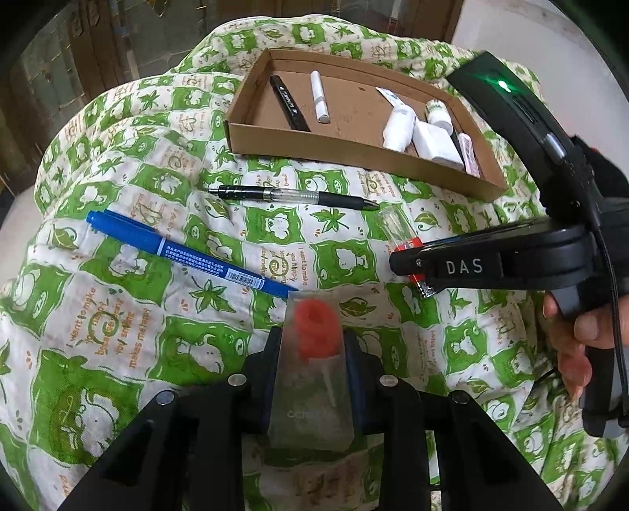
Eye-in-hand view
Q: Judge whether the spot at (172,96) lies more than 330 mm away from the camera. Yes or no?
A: no
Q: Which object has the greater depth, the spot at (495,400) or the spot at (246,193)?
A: the spot at (246,193)
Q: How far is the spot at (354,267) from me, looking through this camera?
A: 172 mm
